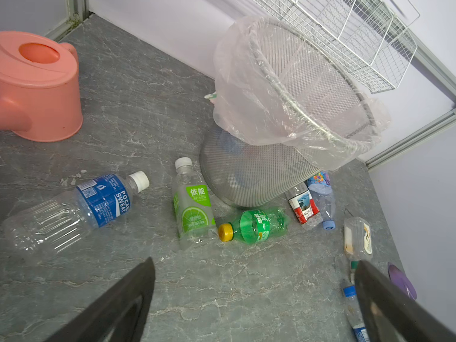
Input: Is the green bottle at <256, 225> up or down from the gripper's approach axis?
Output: Down.
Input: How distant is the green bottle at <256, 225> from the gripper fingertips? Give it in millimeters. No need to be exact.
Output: 303 mm.
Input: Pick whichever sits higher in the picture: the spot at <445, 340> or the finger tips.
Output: The finger tips.
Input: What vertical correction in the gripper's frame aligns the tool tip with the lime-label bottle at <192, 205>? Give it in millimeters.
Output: 134 mm down.
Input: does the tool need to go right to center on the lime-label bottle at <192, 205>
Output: No.
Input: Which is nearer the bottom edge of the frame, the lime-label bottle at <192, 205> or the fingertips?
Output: The fingertips.
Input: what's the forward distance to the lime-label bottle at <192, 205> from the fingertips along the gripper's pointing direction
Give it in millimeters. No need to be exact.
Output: 214 mm.
